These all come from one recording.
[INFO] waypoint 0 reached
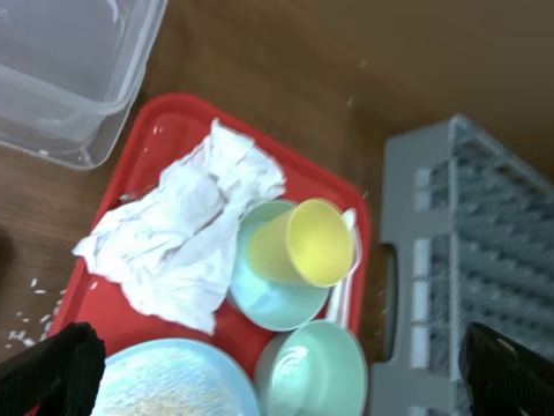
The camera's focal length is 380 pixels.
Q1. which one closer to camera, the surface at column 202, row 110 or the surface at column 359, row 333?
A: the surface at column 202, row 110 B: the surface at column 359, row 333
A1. A

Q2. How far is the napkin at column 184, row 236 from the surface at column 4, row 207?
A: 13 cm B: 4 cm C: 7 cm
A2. A

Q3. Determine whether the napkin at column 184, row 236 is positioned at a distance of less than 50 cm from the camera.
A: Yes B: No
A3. A

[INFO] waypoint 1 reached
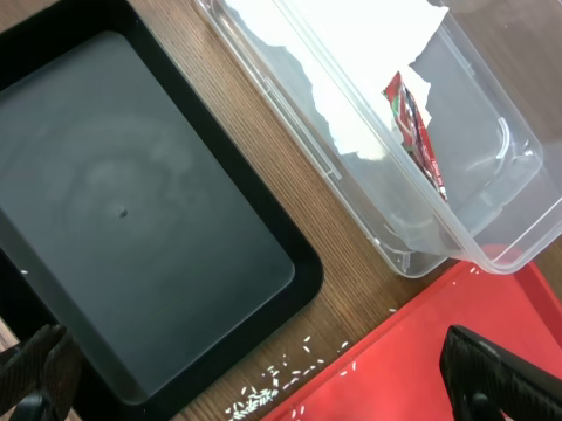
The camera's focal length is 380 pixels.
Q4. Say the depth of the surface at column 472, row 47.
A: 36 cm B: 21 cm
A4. A

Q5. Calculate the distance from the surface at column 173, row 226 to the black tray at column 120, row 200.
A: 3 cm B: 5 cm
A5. B

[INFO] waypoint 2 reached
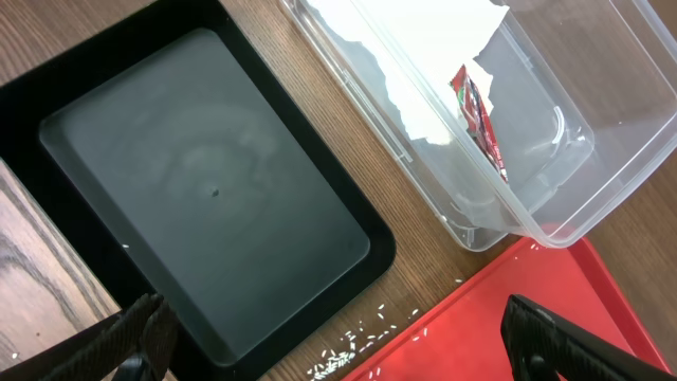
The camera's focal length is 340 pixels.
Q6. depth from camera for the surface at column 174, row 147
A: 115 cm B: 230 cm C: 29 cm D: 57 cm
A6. C

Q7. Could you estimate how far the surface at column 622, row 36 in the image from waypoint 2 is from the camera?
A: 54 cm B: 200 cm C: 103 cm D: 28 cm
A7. D

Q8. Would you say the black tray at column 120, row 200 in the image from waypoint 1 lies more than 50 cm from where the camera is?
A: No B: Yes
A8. A

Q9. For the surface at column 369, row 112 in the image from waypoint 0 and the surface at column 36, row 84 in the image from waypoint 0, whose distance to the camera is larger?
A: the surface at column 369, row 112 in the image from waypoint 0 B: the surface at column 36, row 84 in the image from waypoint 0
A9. A

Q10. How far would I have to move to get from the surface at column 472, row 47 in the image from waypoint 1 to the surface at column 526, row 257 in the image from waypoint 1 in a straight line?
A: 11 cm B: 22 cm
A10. B

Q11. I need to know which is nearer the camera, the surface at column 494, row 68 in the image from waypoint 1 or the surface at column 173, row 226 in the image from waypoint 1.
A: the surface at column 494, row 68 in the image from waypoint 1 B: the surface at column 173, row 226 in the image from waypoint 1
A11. B

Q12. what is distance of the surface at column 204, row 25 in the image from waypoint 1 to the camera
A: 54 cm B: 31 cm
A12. B

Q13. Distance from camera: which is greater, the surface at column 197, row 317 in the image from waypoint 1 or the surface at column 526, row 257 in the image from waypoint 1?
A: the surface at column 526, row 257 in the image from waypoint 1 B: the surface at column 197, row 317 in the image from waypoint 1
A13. B

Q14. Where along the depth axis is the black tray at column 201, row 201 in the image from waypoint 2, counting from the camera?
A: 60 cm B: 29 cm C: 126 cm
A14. B

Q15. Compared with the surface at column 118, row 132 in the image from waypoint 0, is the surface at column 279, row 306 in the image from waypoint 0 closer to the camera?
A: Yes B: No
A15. B

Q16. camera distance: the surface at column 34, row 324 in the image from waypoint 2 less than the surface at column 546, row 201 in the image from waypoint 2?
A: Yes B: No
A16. A

